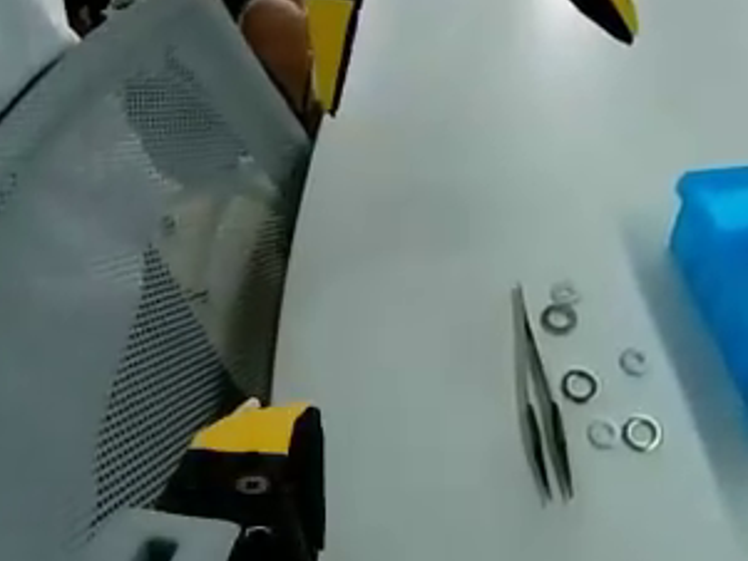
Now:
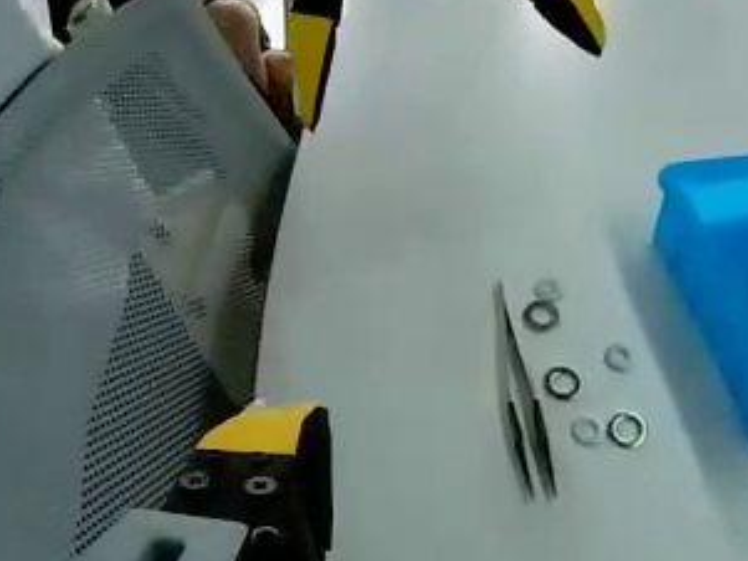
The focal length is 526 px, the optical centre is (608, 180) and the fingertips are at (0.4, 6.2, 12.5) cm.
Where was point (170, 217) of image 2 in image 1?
[178, 208]
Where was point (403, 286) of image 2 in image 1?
[421, 287]
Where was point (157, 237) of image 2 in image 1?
[166, 229]
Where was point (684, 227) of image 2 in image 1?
[700, 233]
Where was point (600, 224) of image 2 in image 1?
[616, 228]
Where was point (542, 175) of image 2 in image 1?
[560, 177]
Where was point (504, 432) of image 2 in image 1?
[523, 435]
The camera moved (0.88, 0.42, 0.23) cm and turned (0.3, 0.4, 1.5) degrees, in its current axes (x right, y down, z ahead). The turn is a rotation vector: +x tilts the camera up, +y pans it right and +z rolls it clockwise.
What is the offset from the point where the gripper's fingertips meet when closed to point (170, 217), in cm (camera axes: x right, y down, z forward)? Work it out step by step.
In image 1: (178, 208)
Lens distortion: too large to triangulate
Estimated depth ~ 21.8 cm
Right of the camera ~ -24.5 cm
Down from the camera ~ 2.0 cm
Offset = (right, down, depth) - fingertips = (-24.5, 2.0, 21.8) - (0.4, 6.2, 12.5) = (-24.9, -4.2, 9.3) cm
Between the fingers? no
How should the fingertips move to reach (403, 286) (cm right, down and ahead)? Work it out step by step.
In image 1: (421, 287)
Lens distortion: too large to triangulate
Estimated depth ~ 26.7 cm
Right of the camera ~ -11.1 cm
Down from the camera ~ 5.8 cm
Offset = (right, down, depth) - fingertips = (-11.1, 5.8, 26.7) - (0.4, 6.2, 12.5) = (-11.5, -0.4, 14.2) cm
Between the fingers? no
